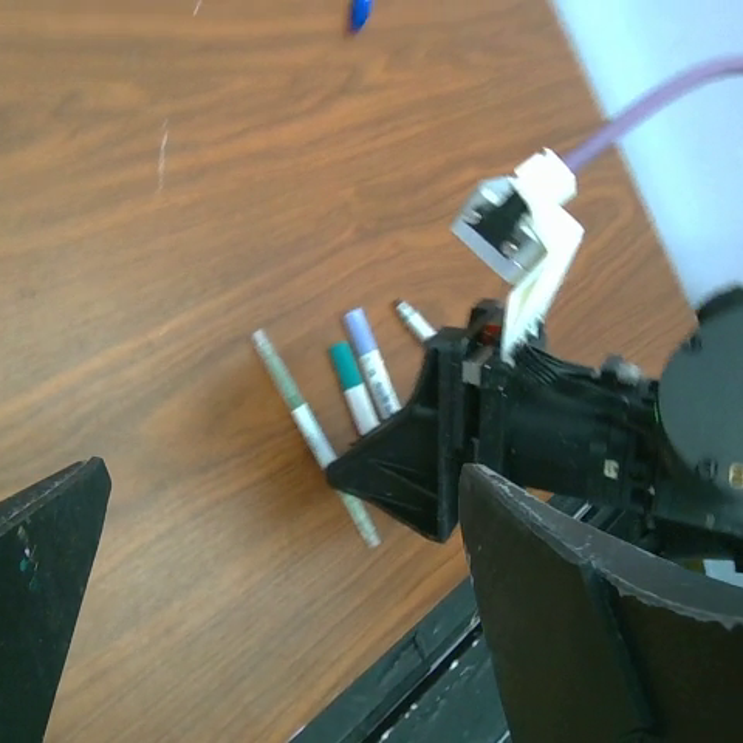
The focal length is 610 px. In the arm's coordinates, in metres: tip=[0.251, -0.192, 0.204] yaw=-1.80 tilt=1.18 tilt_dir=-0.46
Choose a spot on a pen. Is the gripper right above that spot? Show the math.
Pen: at (301, 414)
Spot straight below the gripper: (111, 512)
Gap right in the picture ≈ 0.107 m
Gap up in the picture ≈ 0.062 m
Picture right, in the arm's axes = (cos(yaw), sin(yaw)) = (cos(-1.80), sin(-1.80)) = (-0.227, -0.974)
Picture up, in the arm's axes = (-sin(yaw), cos(yaw)) = (0.974, -0.227)
Move = gap right × picture right + gap up × picture up = 0.107 × (-0.227, -0.974) + 0.062 × (0.974, -0.227) = (0.036, -0.118) m
Goal = tip + move = (0.251, -0.192) + (0.036, -0.118) = (0.287, -0.310) m
Length of the move = √(0.036² + (-0.118)²) = 0.123 m
Lined up (within 0.02 m)? 0.123 ≥ 0.02, so no
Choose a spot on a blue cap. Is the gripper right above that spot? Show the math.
Blue cap: at (356, 324)
Spot straight below the gripper: (111, 512)
Gap right in the picture ≈ 0.147 m
Gap up in the picture ≈ 0.128 m
Picture right, in the arm's axes = (cos(yaw), sin(yaw)) = (cos(-1.80), sin(-1.80)) = (-0.227, -0.974)
Picture up, in the arm's axes = (-sin(yaw), cos(yaw)) = (0.974, -0.227)
Move = gap right × picture right + gap up × picture up = 0.147 × (-0.227, -0.974) + 0.128 × (0.974, -0.227) = (0.091, -0.172) m
Goal = tip + move = (0.251, -0.192) + (0.091, -0.172) = (0.342, -0.364) m
Length of the move = √(0.091² + (-0.172)²) = 0.195 m
Lined up (within 0.02 m)? 0.195 ≥ 0.02, so no
